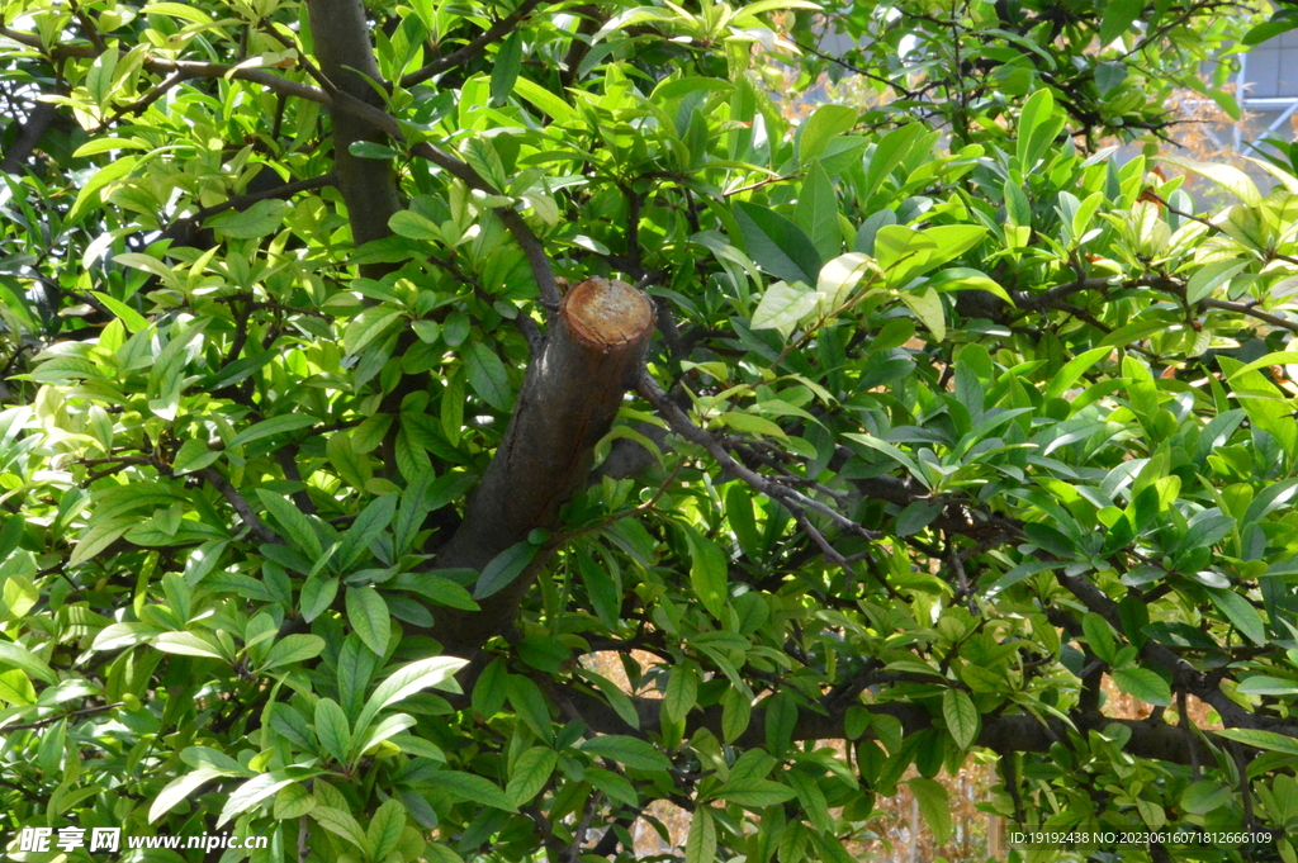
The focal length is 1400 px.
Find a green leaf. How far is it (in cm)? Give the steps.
Pixel: (410, 686)
Edge pixels: (356, 720), (460, 658)
Size in the image = sqrt((460 - 356)^2 + (720 - 658)^2) = 121 px
Physical size: about 9.1 cm
Depth = focal length * physical size / size in the image = 1400 * 9.1 / 121 = 105.3 cm
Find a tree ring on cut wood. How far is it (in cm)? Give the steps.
Pixel: (606, 314)
Edge pixels: (559, 306), (653, 322)
Size in the image = sqrt((653 - 559)^2 + (322 - 306)^2) = 95 px
Physical size: about 7.0 cm
Depth = focal length * physical size / size in the image = 1400 * 7.0 / 95 = 103.2 cm
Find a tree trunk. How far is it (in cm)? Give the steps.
Pixel: (548, 441)
Edge pixels: (449, 649), (626, 283)
Size in the image = sqrt((626 - 449)^2 + (649 - 283)^2) = 407 px
Physical size: about 32.6 cm
Depth = focal length * physical size / size in the image = 1400 * 32.6 / 407 = 112.1 cm
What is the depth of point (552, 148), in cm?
123.5
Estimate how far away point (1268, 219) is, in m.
1.12
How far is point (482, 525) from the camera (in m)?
1.26
